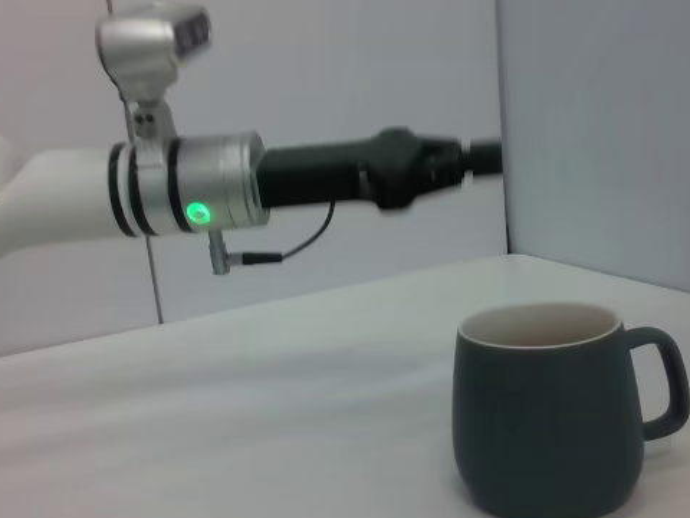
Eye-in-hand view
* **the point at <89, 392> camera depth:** 66.6 centimeters
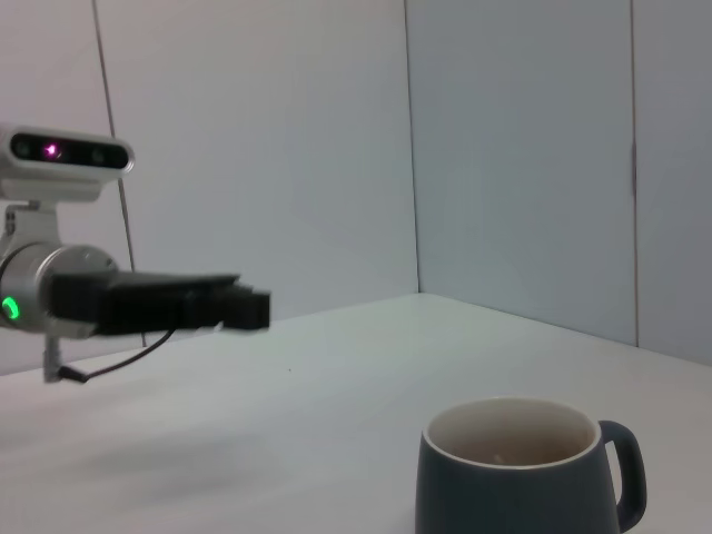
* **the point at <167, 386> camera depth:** 66.7 centimeters
